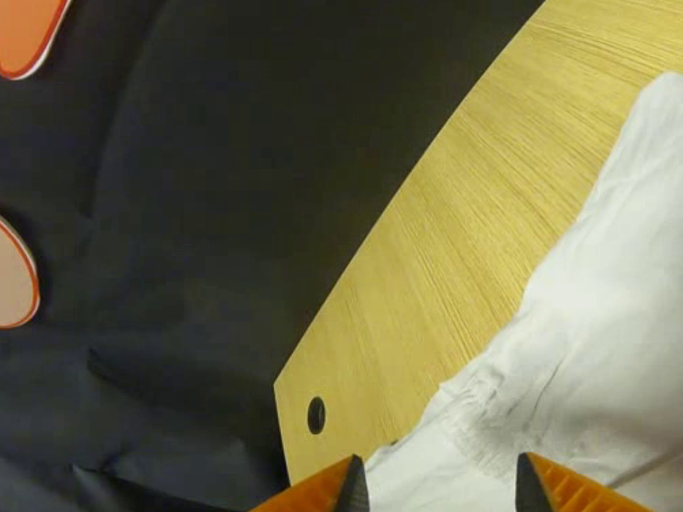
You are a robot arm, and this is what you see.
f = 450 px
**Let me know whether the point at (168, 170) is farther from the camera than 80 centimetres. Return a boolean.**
False

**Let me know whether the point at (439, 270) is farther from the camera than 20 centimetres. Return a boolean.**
True

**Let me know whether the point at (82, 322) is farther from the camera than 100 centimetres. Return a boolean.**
False

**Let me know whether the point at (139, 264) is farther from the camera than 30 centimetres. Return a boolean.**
True

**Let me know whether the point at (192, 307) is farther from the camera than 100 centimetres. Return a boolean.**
False

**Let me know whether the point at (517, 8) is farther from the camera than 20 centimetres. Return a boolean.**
True

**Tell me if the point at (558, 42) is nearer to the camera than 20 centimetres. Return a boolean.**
False

